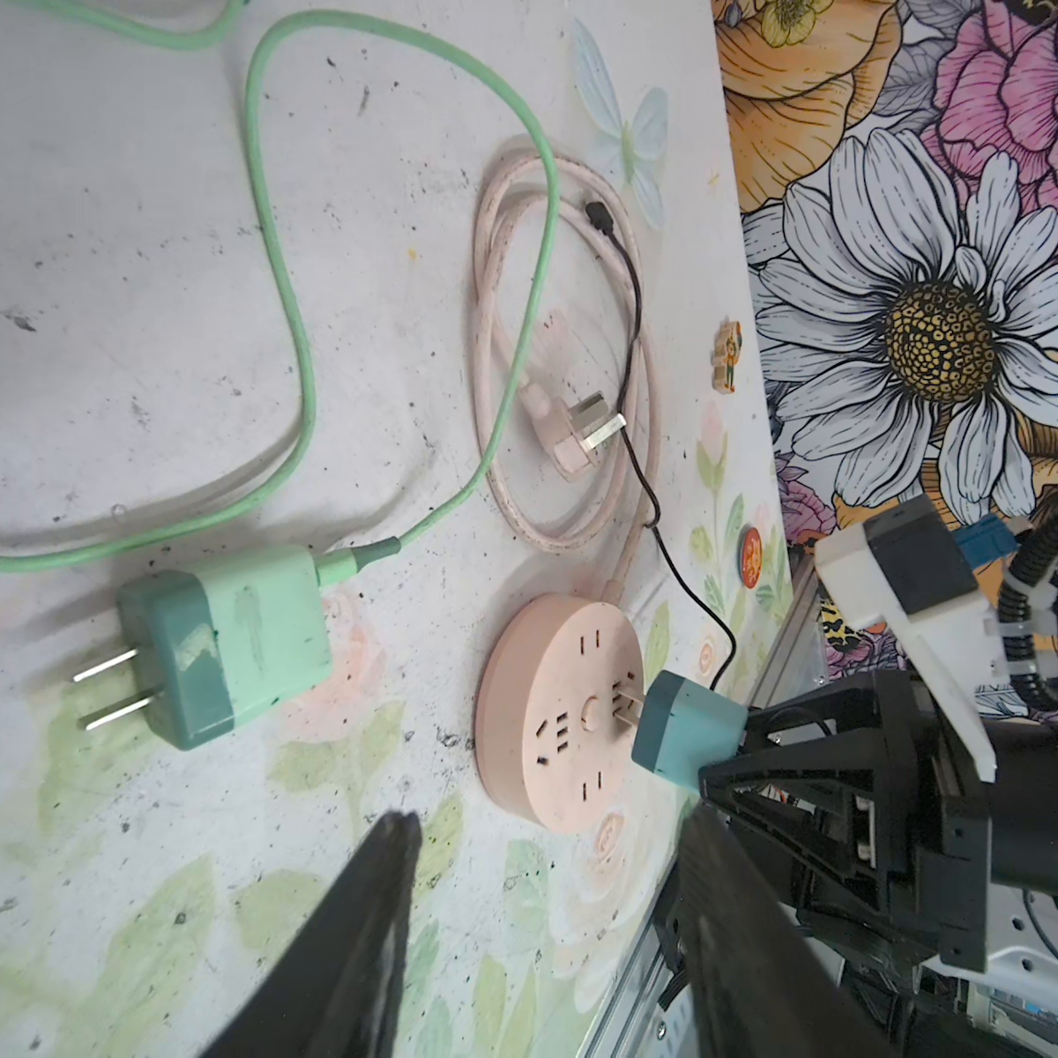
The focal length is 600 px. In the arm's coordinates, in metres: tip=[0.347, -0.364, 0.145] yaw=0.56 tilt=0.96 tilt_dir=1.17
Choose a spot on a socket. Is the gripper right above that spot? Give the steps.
Socket: pixel (562, 677)
Spot straight below the gripper: (246, 715)
Error right in the picture ≈ 0.136 m
Error up in the picture ≈ -0.016 m (as if seen from straight overhead; perspective puts the point's pixel above the landing spot)
Picture right, in the arm's axes = (cos(yaw), sin(yaw)) = (cos(0.56), sin(0.56)) = (0.847, 0.531)
Picture up, in the arm's axes = (-sin(yaw), cos(yaw)) = (-0.531, 0.847)
Move = error right × picture right + error up × picture up = 0.136 × (0.847, 0.531) + (-0.016) × (-0.531, 0.847) = (0.124, 0.059) m
Goal = tip + move = (0.347, -0.364) + (0.124, 0.059) = (0.471, -0.305) m
Length of the move = √(0.124² + 0.059²) = 0.137 m
Lined up (within 0.02 m)? 0.137 ≥ 0.02, so no
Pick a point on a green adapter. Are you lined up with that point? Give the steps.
Green adapter: pixel (227, 637)
Spot straight below the gripper: (246, 715)
Error right in the picture ≈ -0.005 m
Error up in the picture ≈ 0.021 m
Picture right, in the arm's axes = (cos(yaw), sin(yaw)) = (cos(0.56), sin(0.56)) = (0.847, 0.531)
Picture up, in the arm's axes = (-sin(yaw), cos(yaw)) = (-0.531, 0.847)
Move = error right × picture right + error up × picture up = -0.005 × (0.847, 0.531) + 0.021 × (-0.531, 0.847) = (-0.015, 0.015) m
Goal = tip + move = (0.347, -0.364) + (-0.015, 0.015) = (0.332, -0.349) m
Length of the move = √((-0.015)² + 0.015²) = 0.021 m
Lined up (within 0.02 m)? 0.021 ≥ 0.02, so no
